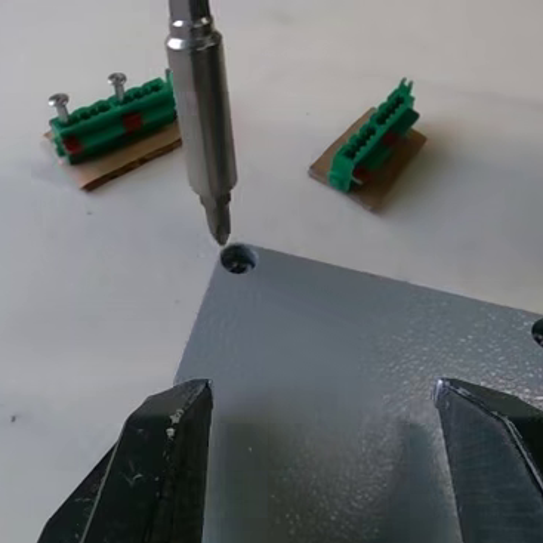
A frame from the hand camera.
[request] Suppose the green terminal block at x=367, y=148 is pushed on its left side, camera view. Does it slide toward the small screw at x=58, y=101?
[reply] no
[request] If you edit the photo so the small screw at x=58, y=101 and the green terminal block at x=367, y=148 trade places, would the small screw at x=58, y=101 then be on the right or left of the green terminal block at x=367, y=148?
[reply] right
